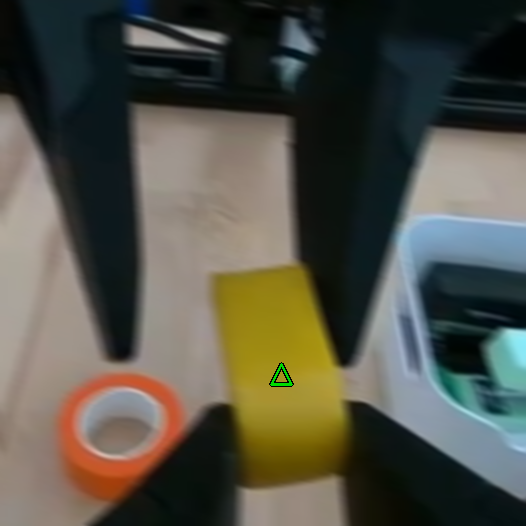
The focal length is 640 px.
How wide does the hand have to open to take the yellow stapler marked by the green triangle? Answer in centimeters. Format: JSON {"result_cm": 1.7}
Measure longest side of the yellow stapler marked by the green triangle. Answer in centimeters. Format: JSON {"result_cm": 3.6}
